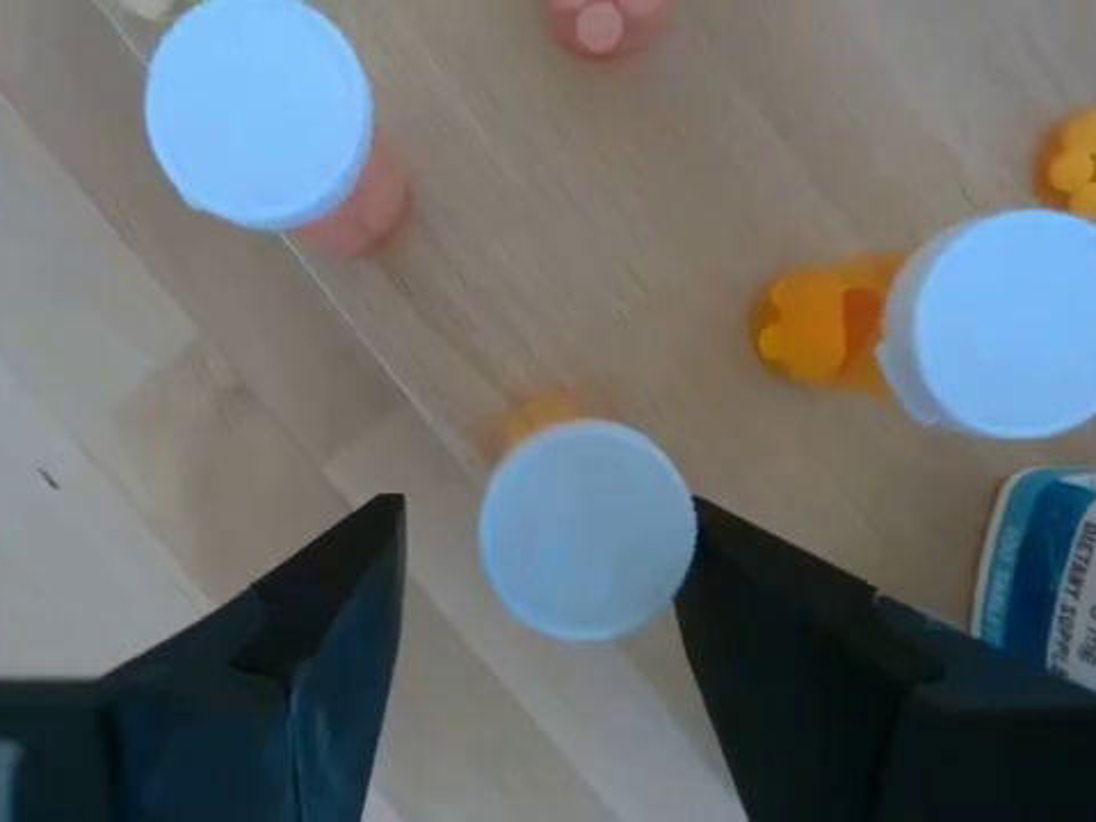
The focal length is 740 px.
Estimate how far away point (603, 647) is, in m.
0.196
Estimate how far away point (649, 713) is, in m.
0.197
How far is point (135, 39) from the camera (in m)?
0.146
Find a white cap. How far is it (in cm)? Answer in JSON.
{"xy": [261, 106], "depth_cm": 8.4}
